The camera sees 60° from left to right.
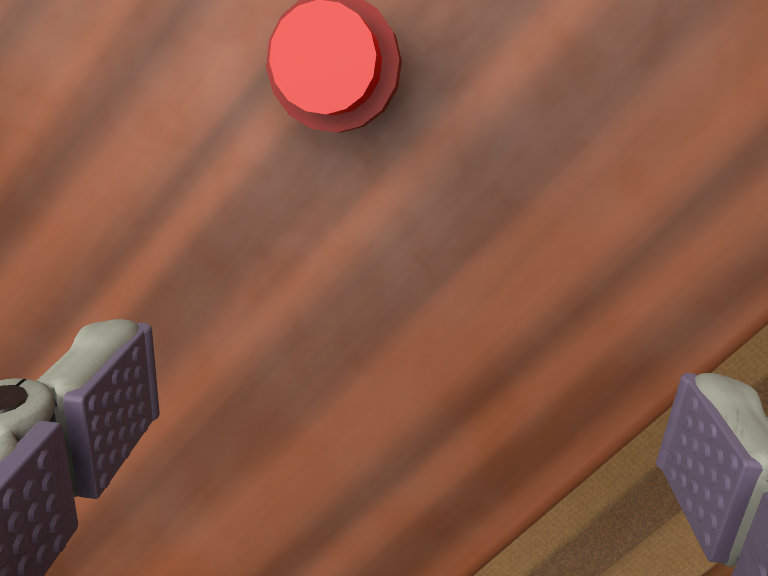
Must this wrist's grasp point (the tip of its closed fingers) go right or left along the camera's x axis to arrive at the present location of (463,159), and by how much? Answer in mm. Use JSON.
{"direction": "right", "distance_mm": 28}

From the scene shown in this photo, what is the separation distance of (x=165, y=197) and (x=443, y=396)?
15.2 cm

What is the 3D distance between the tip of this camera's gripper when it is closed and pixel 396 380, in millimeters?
161

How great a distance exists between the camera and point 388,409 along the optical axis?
0.990 ft

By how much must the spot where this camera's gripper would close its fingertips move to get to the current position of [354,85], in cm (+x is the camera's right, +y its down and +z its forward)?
(-1.5, -8.9, 8.2)

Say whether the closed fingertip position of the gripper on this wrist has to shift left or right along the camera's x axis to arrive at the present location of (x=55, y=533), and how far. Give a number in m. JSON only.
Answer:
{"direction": "left", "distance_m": 0.057}

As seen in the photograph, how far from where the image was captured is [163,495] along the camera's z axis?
0.327m

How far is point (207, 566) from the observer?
333 millimetres

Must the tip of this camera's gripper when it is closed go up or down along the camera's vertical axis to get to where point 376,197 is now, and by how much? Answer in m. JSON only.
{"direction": "up", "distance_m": 0.060}

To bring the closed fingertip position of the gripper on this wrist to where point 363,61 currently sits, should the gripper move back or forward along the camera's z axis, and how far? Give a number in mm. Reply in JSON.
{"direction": "forward", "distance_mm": 80}

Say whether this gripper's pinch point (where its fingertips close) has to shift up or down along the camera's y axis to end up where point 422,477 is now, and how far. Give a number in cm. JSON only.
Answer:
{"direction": "down", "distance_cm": 6.6}

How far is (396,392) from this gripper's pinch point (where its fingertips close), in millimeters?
163

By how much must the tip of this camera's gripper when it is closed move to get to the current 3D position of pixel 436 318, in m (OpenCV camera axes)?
(0.018, -0.008, 0.151)

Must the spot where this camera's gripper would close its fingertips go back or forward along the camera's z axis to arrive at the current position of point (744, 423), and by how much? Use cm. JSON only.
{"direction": "back", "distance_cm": 2.4}

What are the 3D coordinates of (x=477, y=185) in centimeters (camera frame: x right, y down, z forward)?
(3.9, -4.2, 27.5)

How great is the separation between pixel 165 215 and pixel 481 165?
5.50 inches

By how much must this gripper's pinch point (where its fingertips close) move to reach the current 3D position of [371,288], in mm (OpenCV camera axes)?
(-11, -21, 152)

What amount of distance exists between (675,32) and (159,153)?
215 mm

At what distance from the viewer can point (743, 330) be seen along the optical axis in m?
0.275

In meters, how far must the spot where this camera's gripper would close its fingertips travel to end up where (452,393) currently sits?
0.162
